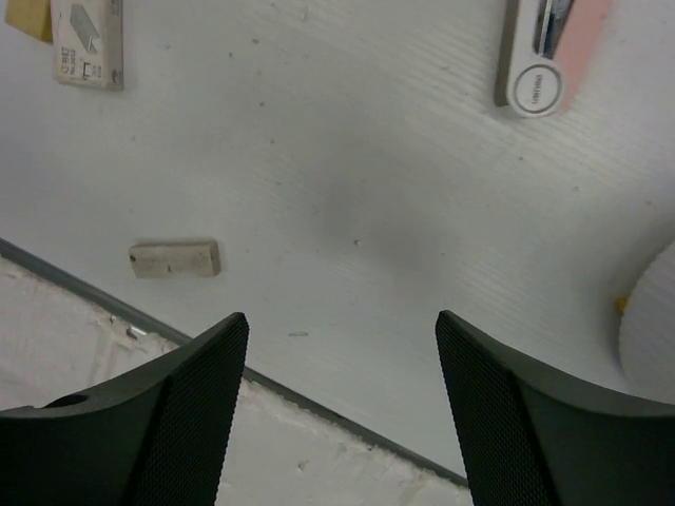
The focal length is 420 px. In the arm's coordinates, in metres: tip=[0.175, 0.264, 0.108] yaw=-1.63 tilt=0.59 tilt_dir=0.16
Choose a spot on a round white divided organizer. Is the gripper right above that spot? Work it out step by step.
Round white divided organizer: at (648, 324)
Spot straight below the gripper: (368, 240)
Offset right in the picture ≈ 0.138 m
Offset up in the picture ≈ -0.027 m
Picture right, in the arm's axes = (cos(yaw), sin(yaw)) = (cos(-1.63), sin(-1.63)) = (-0.059, -0.998)
Picture up, in the arm's axes = (-sin(yaw), cos(yaw)) = (0.998, -0.059)
Move = offset right × picture right + offset up × picture up = 0.138 × (-0.059, -0.998) + (-0.027) × (0.998, -0.059) = (-0.035, -0.136) m
Target = tip + move = (0.175, 0.264) + (-0.035, -0.136) = (0.140, 0.128) m
Distance to move = √((-0.035)² + (-0.136)²) = 0.140 m
Lined up (within 0.02 m)? 0.140 ≥ 0.02, so no
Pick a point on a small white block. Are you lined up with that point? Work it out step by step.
Small white block: at (155, 260)
Spot straight below the gripper: (368, 240)
Offset right in the picture ≈ -0.133 m
Offset up in the picture ≈ -0.016 m
Picture right, in the arm's axes = (cos(yaw), sin(yaw)) = (cos(-1.63), sin(-1.63)) = (-0.059, -0.998)
Picture up, in the arm's axes = (-sin(yaw), cos(yaw)) = (0.998, -0.059)
Move = offset right × picture right + offset up × picture up = -0.133 × (-0.059, -0.998) + (-0.016) × (0.998, -0.059) = (-0.008, 0.134) m
Target = tip + move = (0.175, 0.264) + (-0.008, 0.134) = (0.167, 0.398) m
Distance to move = √((-0.008)² + 0.134²) = 0.134 m
Lined up (within 0.02 m)? 0.134 ≥ 0.02, so no
